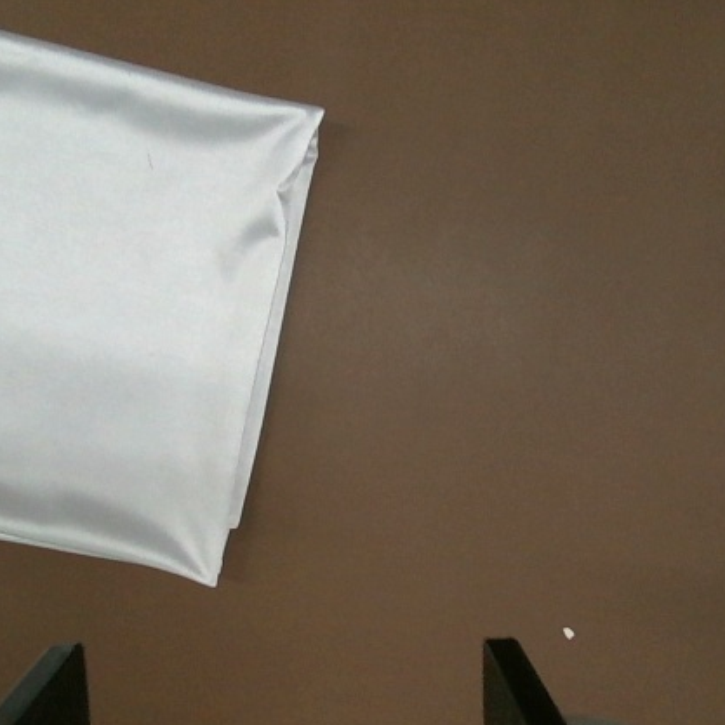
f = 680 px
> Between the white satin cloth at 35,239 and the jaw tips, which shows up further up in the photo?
The white satin cloth at 35,239 is further up in the photo.
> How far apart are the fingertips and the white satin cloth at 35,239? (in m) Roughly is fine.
The gap from the gripper tips to the white satin cloth at 35,239 is around 0.41 m.
